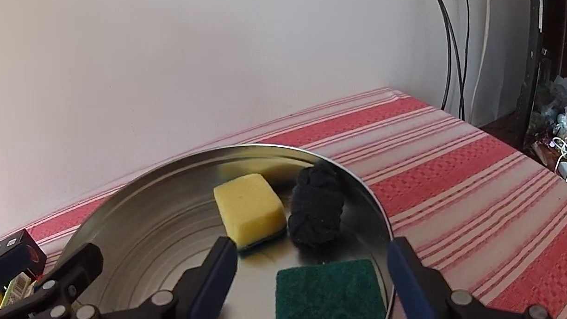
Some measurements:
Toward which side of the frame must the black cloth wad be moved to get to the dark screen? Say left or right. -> right
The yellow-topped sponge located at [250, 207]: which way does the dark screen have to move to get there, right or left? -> left
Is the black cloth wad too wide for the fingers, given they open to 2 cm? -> Yes
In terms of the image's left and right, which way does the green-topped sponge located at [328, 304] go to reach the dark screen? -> right
